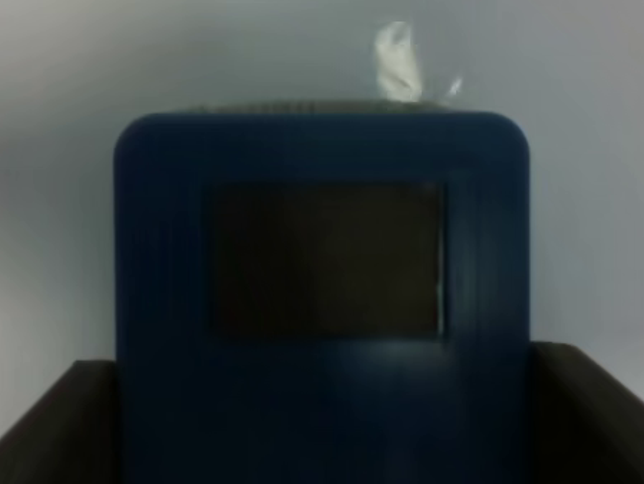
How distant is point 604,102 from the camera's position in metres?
0.149

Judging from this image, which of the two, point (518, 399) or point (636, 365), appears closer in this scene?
point (518, 399)

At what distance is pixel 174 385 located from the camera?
0.364 feet

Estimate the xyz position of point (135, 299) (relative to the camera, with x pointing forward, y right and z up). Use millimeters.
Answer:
(110, -24, -7)

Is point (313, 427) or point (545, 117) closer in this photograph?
point (313, 427)

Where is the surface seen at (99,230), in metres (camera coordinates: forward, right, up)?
(0.149, -0.038, 0.002)

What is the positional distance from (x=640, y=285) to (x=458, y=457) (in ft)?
0.188

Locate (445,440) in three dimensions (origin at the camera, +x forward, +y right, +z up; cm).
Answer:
(11.3, 1.6, -2.5)

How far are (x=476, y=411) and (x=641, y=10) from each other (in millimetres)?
79

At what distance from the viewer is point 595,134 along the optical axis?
149mm

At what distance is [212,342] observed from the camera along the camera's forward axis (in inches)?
4.37

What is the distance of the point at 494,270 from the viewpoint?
0.368 ft

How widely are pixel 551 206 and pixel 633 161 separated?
0.052ft

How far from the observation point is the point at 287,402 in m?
0.111

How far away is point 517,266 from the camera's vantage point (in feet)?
0.369

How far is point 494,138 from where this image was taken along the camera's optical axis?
111mm

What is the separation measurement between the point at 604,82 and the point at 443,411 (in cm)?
6.9

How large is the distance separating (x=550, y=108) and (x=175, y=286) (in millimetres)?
75

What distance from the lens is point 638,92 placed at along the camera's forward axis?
14.9cm

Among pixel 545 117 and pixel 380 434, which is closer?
pixel 380 434
